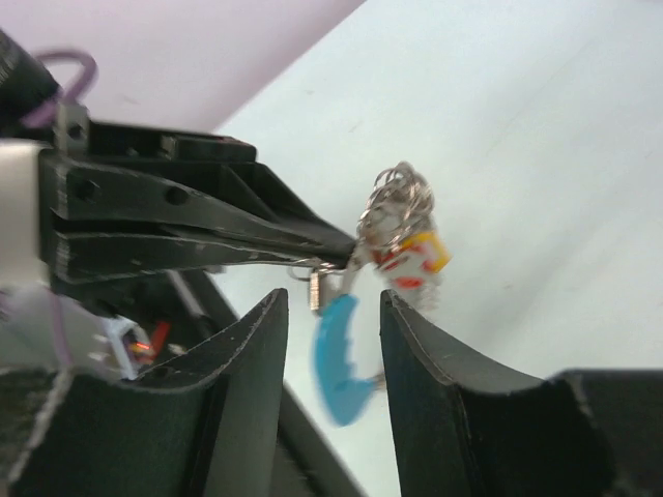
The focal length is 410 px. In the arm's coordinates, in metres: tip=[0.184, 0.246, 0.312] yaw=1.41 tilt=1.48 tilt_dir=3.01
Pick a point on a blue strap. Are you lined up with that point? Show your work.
Blue strap: at (338, 357)
Spot straight below the gripper: (439, 432)
Offset right in the picture: about -0.015 m
Offset up in the picture: about -0.006 m (measured in the arm's xy plane; from this camera angle, the point appears above the landing spot)
Picture right, in the arm's axes = (cos(yaw), sin(yaw)) = (cos(1.41), sin(1.41)) = (0.160, 0.987)
Picture up, in the arm's axes = (-sin(yaw), cos(yaw)) = (-0.987, 0.160)
Move = offset right * picture right + offset up * picture up = -0.015 * (0.160, 0.987) + (-0.006) * (-0.987, 0.160) = (0.004, -0.016) m
Target = tip + move = (0.184, 0.246) + (0.004, -0.016) = (0.188, 0.230) m
Length of the move = sqrt(0.004^2 + (-0.016)^2) = 0.016 m
Lined up (within 0.02 m)? 0.016 < 0.02, so yes
